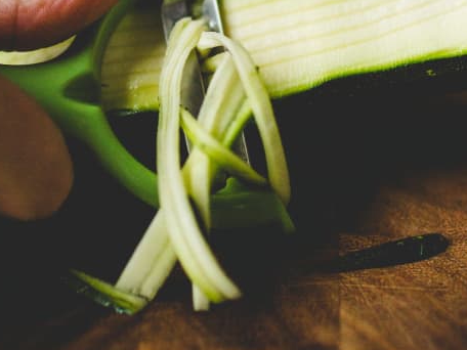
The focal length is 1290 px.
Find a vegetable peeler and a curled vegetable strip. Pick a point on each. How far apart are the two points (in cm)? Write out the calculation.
Vegetable peeler: at (83, 78), depth ~ 32.7 cm
Curled vegetable strip: at (202, 166), depth ~ 31.4 cm
Offset across the image ~ 3.7 cm
Depth offset = 32.7 - 31.4 = 1.3 cm
Straight-line distance = sqrt(offset across the image**2 + depth offset**2) = sqrt(3.7**2 + 1.3**2) = 3.9 cm
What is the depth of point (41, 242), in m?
0.336
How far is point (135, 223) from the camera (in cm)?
34.3
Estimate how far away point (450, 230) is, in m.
0.340
